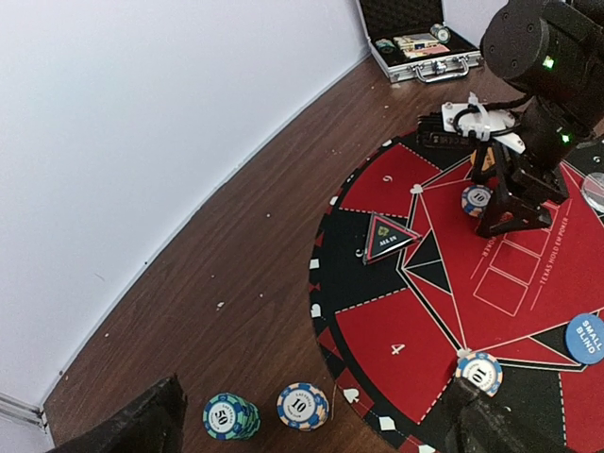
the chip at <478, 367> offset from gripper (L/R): Right 0.13 m.
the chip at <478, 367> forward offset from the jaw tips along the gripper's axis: 0.09 m.
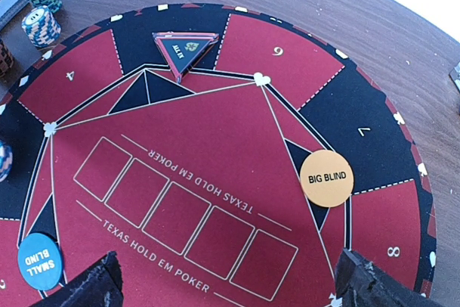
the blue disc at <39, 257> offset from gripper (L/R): Left 0.15 m.
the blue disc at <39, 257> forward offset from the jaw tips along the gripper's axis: 0.04 m.
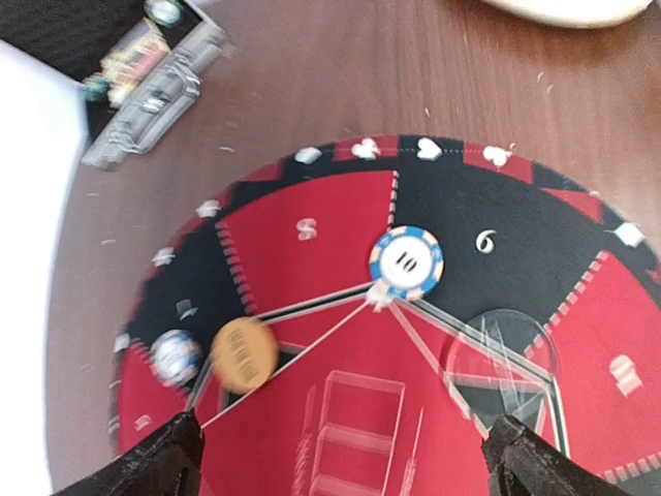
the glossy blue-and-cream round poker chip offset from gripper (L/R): Right 0.03 m.
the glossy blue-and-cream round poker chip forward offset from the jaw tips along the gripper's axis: 0.11 m.
